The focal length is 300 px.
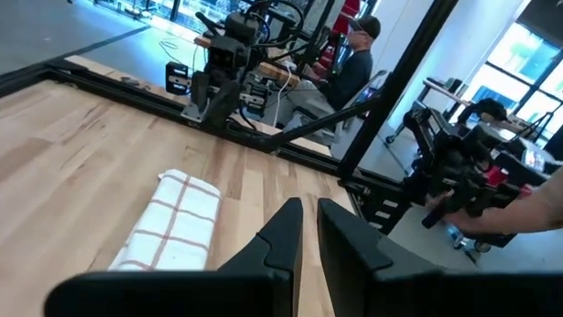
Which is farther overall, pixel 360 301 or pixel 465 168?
pixel 465 168

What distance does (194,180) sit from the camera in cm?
52.5

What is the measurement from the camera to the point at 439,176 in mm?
777

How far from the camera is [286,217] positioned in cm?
8.6

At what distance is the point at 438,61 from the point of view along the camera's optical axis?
4460 millimetres

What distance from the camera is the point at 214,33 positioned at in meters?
0.564

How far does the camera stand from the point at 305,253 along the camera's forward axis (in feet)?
1.696

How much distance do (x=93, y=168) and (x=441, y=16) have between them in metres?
0.734

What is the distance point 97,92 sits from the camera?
70.2cm

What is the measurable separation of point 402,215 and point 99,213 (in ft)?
2.746

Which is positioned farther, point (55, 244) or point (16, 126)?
point (16, 126)

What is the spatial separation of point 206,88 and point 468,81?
4911 millimetres

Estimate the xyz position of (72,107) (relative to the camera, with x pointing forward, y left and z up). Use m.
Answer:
(0.609, 0.428, 0.104)

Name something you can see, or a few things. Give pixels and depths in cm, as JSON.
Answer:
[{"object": "bench", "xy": [274, 182], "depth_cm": 68.0}]

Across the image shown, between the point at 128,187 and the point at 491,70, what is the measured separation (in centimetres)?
533.6

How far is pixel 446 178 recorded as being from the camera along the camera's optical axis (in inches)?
29.48

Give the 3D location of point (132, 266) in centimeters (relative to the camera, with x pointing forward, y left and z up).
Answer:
(35.0, 17.7, -12.8)

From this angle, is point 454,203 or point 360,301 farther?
point 454,203
